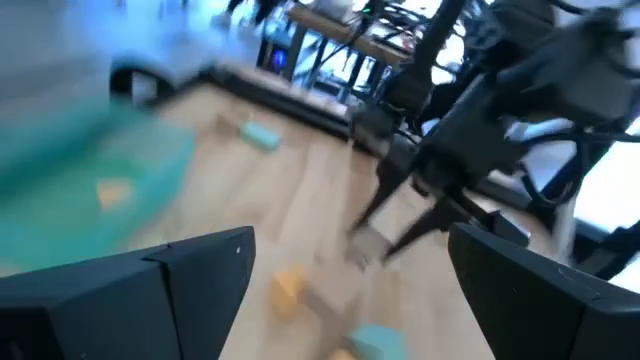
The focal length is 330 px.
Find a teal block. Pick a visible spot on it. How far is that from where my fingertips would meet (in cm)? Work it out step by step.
Where the fingertips would meet: at (353, 240), depth ~ 11.0 cm
Teal block: at (378, 343), depth ~ 28.7 cm
Forward = object depth - fingertip depth = 28.7 - 11.0 = 17.7 cm
Right of the fingertips ~ 3.9 cm
Down from the fingertips ~ 12.4 cm
Total distance = sqrt(forward**2 + right**2 + down**2) = sqrt(17.7**2 + 3.9**2 + 12.4**2) = 22.0 cm
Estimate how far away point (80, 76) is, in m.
1.94
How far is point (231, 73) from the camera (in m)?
0.67
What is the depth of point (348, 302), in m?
0.34
